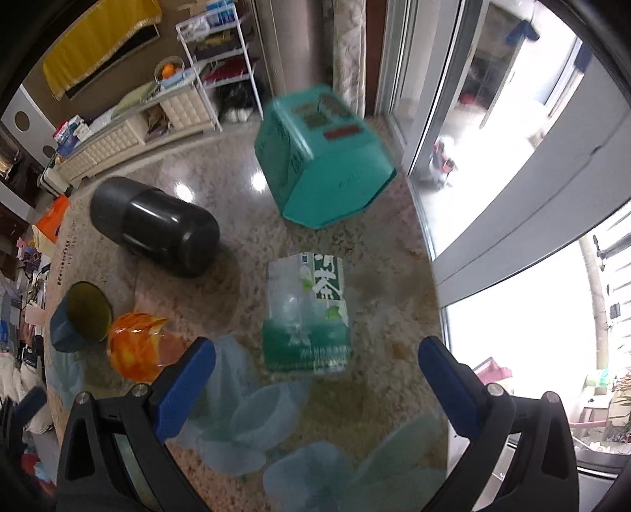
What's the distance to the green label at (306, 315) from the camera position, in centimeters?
That's 12.3 cm.
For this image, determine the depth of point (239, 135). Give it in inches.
About 9.9 in from the camera.
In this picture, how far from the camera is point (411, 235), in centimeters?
About 20.1 cm from the camera.
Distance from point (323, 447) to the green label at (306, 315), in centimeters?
About 11.8 cm apart.
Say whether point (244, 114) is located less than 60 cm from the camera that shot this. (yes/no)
No.
